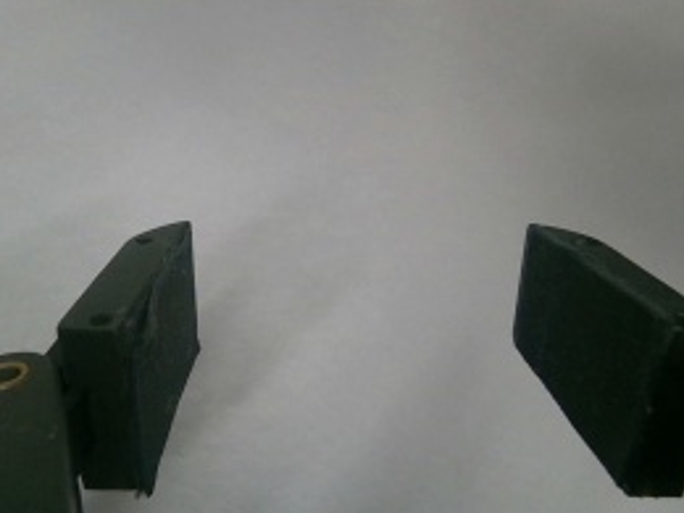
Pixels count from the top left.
Judging by eye, the spot at pixel (364, 324) is 15.1 cm from the camera.
Between the spot at pixel (488, 51) and the spot at pixel (32, 174), the one that comes first in depth is the spot at pixel (32, 174).
The spot at pixel (256, 96) has a depth from the camera of 16.4 cm.
The camera depth at the spot at pixel (416, 177) is 17.8 cm.
Depth comparison of the spot at pixel (477, 153) and the spot at pixel (3, 172): the farther is the spot at pixel (477, 153).
